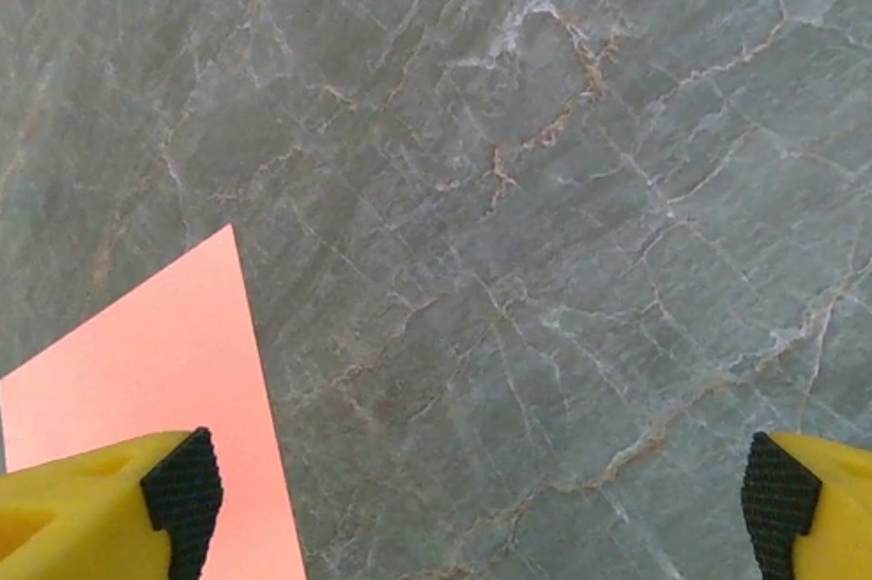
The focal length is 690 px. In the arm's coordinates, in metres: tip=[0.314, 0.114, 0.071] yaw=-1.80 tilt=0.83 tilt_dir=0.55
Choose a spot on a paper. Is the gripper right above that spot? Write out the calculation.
Paper: at (167, 361)
Where the gripper would land: (655, 405)
Offset right in the image: about -0.178 m
Offset up in the image: about -0.004 m
Image right, in the arm's axes = (cos(yaw), sin(yaw)) = (cos(-1.80), sin(-1.80)) = (-0.227, -0.974)
Image up, in the arm's axes = (-sin(yaw), cos(yaw)) = (0.974, -0.227)
Move = offset right * image right + offset up * image up = -0.178 * (-0.227, -0.974) + (-0.004) * (0.974, -0.227) = (0.037, 0.174) m
Target = tip + move = (0.314, 0.114) + (0.037, 0.174) = (0.351, 0.288) m
Distance to move = sqrt(0.037^2 + 0.174^2) = 0.178 m
Lined up (within 0.02 m)? 0.178 >= 0.02, so no
